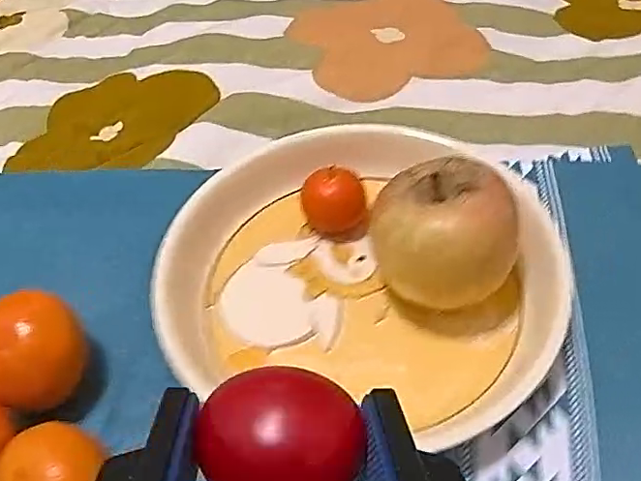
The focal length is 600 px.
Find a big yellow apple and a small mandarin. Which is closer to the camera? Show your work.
Big yellow apple: at (446, 232), depth ≈ 24.2 cm
Small mandarin: at (333, 198), depth ≈ 31.0 cm
Depths: 24.2 < 31.0
Closer: big yellow apple
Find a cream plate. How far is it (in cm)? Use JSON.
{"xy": [178, 276], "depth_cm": 29.5}
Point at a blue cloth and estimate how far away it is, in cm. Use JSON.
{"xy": [81, 227], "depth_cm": 37.1}
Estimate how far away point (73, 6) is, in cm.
101.0
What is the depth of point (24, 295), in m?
0.273
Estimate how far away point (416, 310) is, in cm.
28.9
